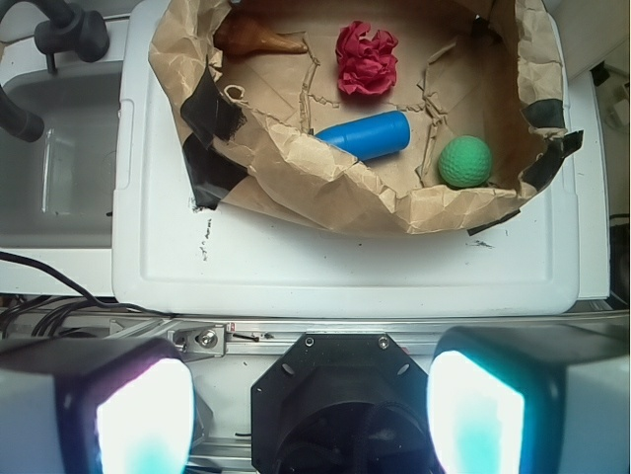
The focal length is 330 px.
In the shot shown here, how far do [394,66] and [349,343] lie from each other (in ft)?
0.73

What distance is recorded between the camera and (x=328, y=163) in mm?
164

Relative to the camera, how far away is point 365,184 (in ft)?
0.53

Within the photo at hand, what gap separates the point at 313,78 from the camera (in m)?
0.28

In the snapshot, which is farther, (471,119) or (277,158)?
(471,119)

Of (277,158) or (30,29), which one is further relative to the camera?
(30,29)

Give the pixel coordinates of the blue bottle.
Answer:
[367,135]

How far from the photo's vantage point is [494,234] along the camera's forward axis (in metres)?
0.27

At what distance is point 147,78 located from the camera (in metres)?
0.28

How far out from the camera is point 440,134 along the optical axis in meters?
0.27

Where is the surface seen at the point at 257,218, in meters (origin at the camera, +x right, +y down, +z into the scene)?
(-0.035, -0.019, 0.274)

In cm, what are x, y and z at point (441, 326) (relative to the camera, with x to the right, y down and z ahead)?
(11.7, 7.0, 26.5)

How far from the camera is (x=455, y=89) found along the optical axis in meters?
0.27

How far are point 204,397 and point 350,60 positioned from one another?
0.30 meters

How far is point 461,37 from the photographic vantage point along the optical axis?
269mm

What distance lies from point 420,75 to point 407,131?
66mm

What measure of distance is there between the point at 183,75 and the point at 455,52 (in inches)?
9.11
